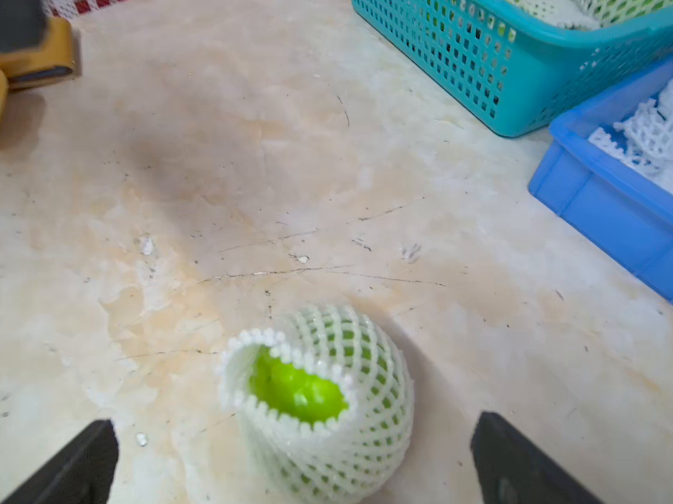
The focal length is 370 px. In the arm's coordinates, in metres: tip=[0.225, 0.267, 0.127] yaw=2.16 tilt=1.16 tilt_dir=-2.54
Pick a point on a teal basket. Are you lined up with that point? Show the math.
Teal basket: at (519, 70)
Spot straight below the gripper: (295, 502)
Error right in the picture ≈ 0.169 m
Error up in the picture ≈ 0.240 m
Picture right, in the arm's axes = (cos(yaw), sin(yaw)) = (cos(2.16), sin(2.16)) = (-0.556, 0.831)
Picture up, in the arm's axes = (-sin(yaw), cos(yaw)) = (-0.831, -0.556)
Move = error right · picture right + error up · picture up = 0.169 · (-0.556, 0.831) + 0.240 · (-0.831, -0.556) = (-0.293, 0.007) m
Target = tip + move = (0.225, 0.267) + (-0.293, 0.007) = (-0.068, 0.274) m
Length of the move = √((-0.293)² + 0.007²) = 0.293 m
Lined up (within 0.02 m)? 0.293 ≥ 0.02, so no
